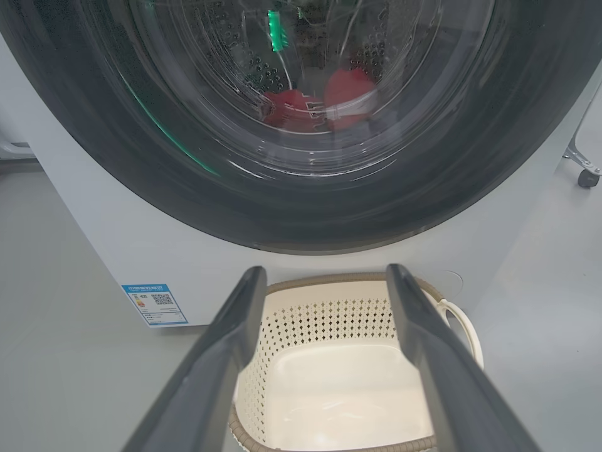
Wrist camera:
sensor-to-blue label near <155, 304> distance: 0.460 metres
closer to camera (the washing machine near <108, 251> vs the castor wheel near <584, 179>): The washing machine
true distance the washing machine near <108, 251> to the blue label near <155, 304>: 0.113 metres
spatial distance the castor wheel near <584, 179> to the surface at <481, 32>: 0.914 metres
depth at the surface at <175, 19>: 0.273 metres
